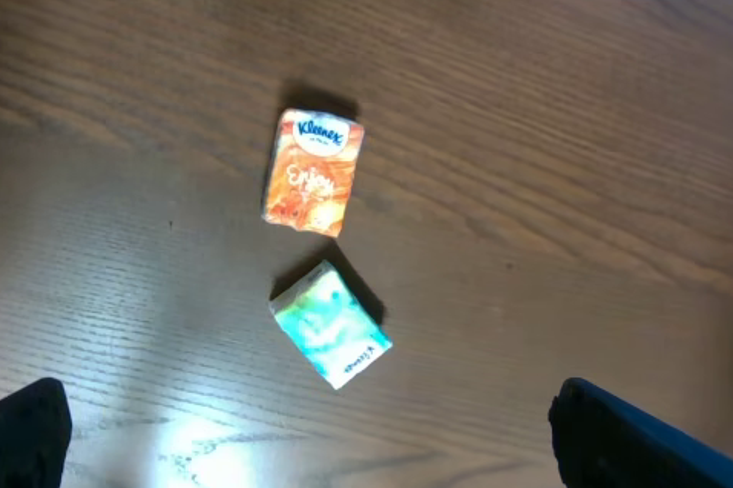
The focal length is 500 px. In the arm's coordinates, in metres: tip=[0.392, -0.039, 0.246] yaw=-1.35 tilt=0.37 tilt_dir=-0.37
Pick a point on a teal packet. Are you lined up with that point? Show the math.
Teal packet: pixel (327, 324)
Where the gripper would land: (226, 225)
Error right in the image ≈ 0.064 m
Error up in the image ≈ -0.063 m
Image right, in the arm's axes = (cos(yaw), sin(yaw)) = (cos(-1.35), sin(-1.35)) = (0.219, -0.976)
Image up, in the arm's axes = (-sin(yaw), cos(yaw)) = (0.976, 0.219)
Move = error right × image right + error up × image up = 0.064 × (0.219, -0.976) + (-0.063) × (0.976, 0.219) = (-0.047, -0.076) m
New position = tip + move = (0.392, -0.039) + (-0.047, -0.076) = (0.345, -0.115) m
Length of the move = √((-0.047)² + (-0.076)²) = 0.089 m
Lined up (within 0.02 m)? 0.089 ≥ 0.02, so no
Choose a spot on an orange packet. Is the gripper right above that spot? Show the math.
Orange packet: pixel (318, 138)
Where the gripper would land: (226, 225)
Error right in the image ≈ 0.054 m
Error up in the image ≈ 0.059 m
Image right, in the arm's axes = (cos(yaw), sin(yaw)) = (cos(-1.35), sin(-1.35)) = (0.219, -0.976)
Image up, in the arm's axes = (-sin(yaw), cos(yaw)) = (0.976, 0.219)
Move = error right × image right + error up × image up = 0.054 × (0.219, -0.976) + 0.059 × (0.976, 0.219) = (0.069, -0.040) m
New position = tip + move = (0.392, -0.039) + (0.069, -0.040) = (0.461, -0.079) m
Length of the move = √(0.069² + (-0.040)²) = 0.080 m
Lined up (within 0.02 m)? 0.080 ≥ 0.02, so no
